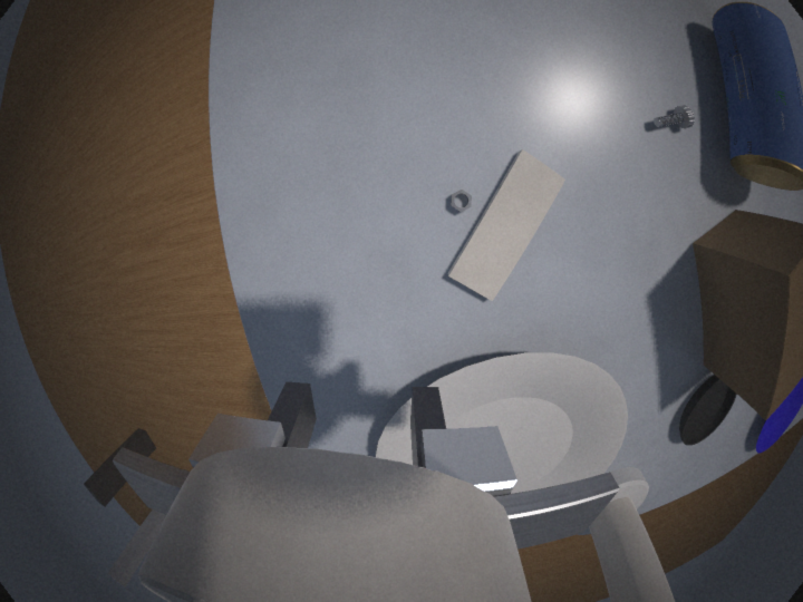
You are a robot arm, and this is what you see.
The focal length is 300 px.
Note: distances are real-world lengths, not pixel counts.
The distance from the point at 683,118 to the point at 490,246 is 6.0 inches.
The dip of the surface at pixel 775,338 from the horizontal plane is 90 degrees.
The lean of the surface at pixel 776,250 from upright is 0 degrees.
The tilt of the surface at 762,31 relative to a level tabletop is 45 degrees.
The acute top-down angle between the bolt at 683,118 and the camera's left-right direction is 24 degrees.
